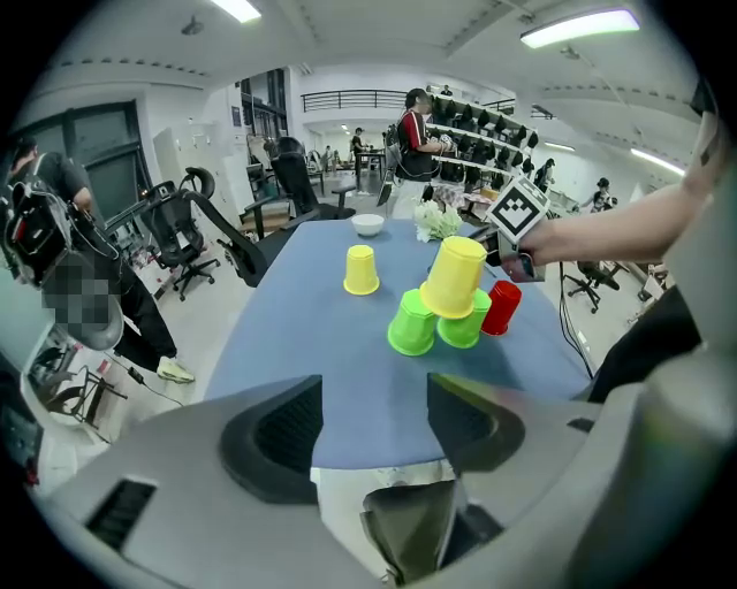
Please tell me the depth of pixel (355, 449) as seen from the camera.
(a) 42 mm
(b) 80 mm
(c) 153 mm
(c)
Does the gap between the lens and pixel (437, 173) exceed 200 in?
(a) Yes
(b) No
(b)
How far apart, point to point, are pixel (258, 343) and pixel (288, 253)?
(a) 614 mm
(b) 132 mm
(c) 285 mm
(c)
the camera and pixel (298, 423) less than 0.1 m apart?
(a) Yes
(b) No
(a)
